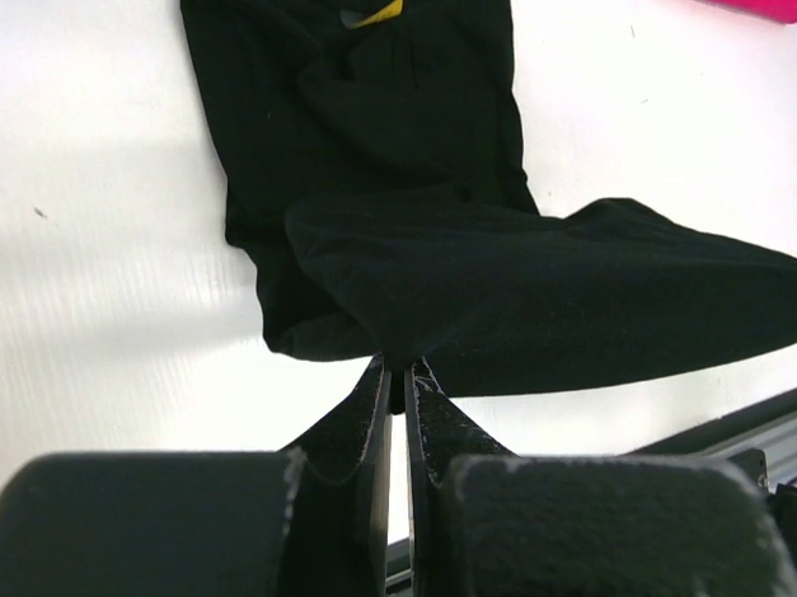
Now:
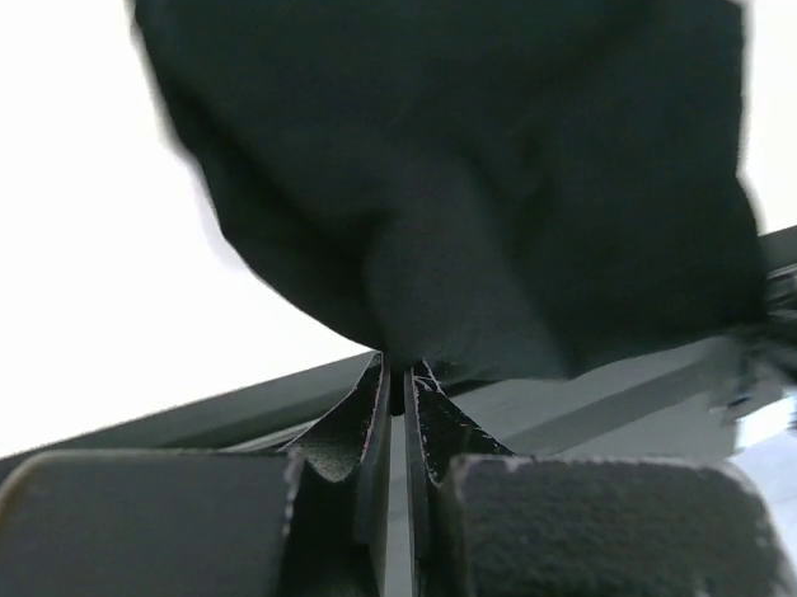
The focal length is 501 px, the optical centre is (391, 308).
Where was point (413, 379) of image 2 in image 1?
on the gripper
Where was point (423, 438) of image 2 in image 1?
on the gripper
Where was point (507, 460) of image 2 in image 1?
on the gripper
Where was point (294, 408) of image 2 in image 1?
hidden
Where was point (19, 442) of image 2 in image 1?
out of view
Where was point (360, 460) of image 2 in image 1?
on the gripper
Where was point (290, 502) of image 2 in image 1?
on the gripper
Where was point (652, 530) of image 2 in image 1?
on the gripper
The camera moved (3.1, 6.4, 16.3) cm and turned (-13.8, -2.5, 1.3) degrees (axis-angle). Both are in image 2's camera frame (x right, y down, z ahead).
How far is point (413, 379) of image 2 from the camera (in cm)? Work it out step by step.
Same point in image 1: it moves with the camera, so can't triangulate
Depth by eye ≈ 12.1 cm
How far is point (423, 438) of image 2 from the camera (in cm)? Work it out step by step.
Same point in image 1: it moves with the camera, so can't triangulate
Depth by eye ≈ 8.5 cm
